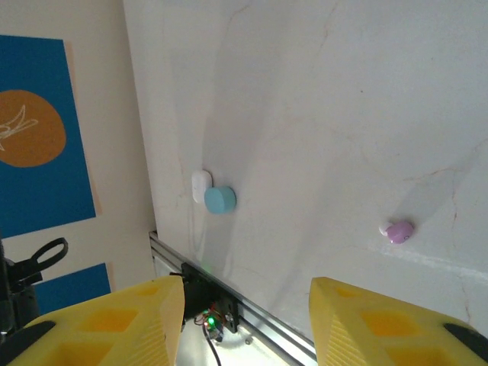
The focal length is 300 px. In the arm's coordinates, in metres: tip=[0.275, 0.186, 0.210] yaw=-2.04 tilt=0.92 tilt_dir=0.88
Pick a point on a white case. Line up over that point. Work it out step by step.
White case: at (201, 185)
Where the gripper would land: (466, 183)
Error right in the picture ~ -0.352 m
Error up in the picture ~ -0.083 m
Picture right, in the arm's axes = (cos(yaw), sin(yaw)) = (cos(-2.04), sin(-2.04)) = (-0.452, -0.892)
Picture up, in the arm's axes = (-sin(yaw), cos(yaw)) = (0.892, -0.452)
Move = error right * picture right + error up * picture up = -0.352 * (-0.452, -0.892) + (-0.083) * (0.892, -0.452) = (0.085, 0.351) m
Goal = tip + move = (0.275, 0.186) + (0.085, 0.351) = (0.360, 0.537) m
Distance to move = sqrt(0.085**2 + 0.351**2) = 0.361 m
Lined up to begin with (within 0.02 m)? 0.361 >= 0.02, so no
